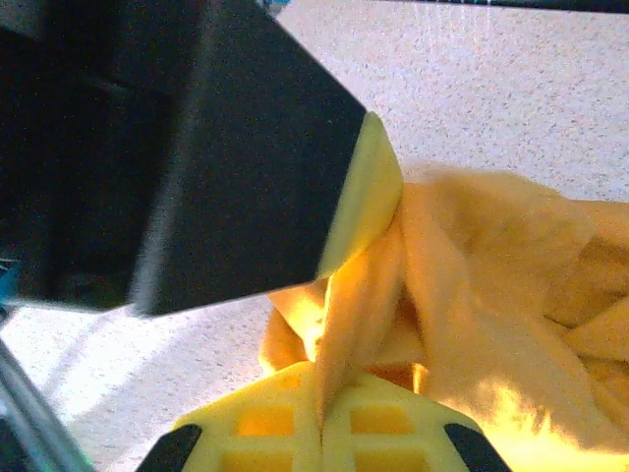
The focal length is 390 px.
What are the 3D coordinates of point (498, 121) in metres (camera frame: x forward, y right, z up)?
(0.411, 0.197, 0.127)

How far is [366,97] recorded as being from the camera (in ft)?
1.612

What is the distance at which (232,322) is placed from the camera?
39.5cm

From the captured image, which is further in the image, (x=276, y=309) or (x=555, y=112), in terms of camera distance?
(x=555, y=112)

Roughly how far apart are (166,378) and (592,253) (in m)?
0.384

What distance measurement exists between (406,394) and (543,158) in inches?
14.96

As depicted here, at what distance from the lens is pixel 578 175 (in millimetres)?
354

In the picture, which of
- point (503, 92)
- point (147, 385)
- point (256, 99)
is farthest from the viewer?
point (503, 92)

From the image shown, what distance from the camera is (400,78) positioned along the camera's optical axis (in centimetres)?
49.1

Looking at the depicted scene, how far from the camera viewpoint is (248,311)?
395 mm

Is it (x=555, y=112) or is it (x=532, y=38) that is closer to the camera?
(x=555, y=112)

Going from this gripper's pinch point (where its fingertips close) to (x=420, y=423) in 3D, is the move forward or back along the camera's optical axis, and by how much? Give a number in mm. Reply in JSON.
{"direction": "back", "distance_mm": 29}

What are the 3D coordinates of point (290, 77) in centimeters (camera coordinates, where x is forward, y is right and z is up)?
(6.2, -0.4, 2.6)

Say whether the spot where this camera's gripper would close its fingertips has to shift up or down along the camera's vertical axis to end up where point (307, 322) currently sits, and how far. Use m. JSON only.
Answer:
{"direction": "down", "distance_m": 0.030}

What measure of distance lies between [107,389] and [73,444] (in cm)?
5.7

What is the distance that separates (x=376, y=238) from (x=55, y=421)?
0.462 meters

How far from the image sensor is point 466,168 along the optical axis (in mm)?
395

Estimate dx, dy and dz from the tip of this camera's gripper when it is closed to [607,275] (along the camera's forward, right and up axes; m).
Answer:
(0.157, 0.190, 0.011)

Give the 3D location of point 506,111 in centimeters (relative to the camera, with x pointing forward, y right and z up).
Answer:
(41.4, 20.7, 13.9)

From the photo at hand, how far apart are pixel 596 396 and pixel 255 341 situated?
0.890 feet

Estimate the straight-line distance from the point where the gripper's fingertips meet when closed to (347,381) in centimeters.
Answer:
1.5

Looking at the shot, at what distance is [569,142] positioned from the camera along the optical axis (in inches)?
14.70

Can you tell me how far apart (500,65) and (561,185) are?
0.594 ft

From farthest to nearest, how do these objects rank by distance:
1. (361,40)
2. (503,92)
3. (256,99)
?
(361,40)
(503,92)
(256,99)

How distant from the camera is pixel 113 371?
0.411 meters

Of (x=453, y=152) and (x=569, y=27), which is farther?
(x=569, y=27)

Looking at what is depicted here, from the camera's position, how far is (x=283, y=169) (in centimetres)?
6.7
